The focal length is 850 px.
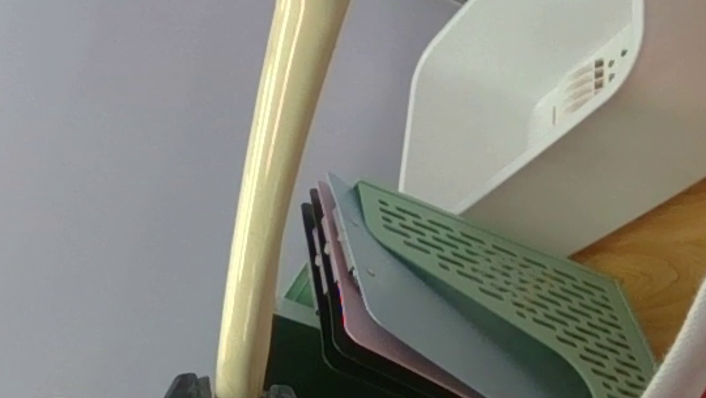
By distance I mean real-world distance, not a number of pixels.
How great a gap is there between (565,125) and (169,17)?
45.8 centimetres

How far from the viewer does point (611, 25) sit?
36.69 inches

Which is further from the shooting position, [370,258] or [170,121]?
[170,121]

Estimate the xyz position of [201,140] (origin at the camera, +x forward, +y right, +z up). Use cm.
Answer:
(92.5, -16.8, 6.3)

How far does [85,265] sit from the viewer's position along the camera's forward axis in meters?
0.863

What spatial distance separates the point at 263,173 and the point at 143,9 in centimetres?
85.2

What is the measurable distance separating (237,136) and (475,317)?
38.8 cm

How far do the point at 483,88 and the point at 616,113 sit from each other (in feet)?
1.185

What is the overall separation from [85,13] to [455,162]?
43.2cm

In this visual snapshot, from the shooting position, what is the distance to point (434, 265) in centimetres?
68.1

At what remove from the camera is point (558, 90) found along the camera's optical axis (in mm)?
1002

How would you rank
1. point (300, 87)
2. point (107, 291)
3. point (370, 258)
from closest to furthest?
point (300, 87), point (370, 258), point (107, 291)

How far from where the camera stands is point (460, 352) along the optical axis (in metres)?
0.606

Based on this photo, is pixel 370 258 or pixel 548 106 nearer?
pixel 370 258

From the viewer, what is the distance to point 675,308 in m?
0.747

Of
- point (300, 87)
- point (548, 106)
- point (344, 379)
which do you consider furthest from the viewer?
point (548, 106)

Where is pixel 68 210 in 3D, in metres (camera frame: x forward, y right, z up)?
(0.861, -0.300, -0.011)

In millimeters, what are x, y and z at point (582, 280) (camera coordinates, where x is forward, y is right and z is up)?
(793, 205, -76)

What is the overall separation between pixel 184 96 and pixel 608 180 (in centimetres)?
44.6

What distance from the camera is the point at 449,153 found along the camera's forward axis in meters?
0.957

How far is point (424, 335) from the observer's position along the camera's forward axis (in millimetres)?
586

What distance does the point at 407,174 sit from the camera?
3.069ft

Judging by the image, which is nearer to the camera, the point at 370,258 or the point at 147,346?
the point at 370,258
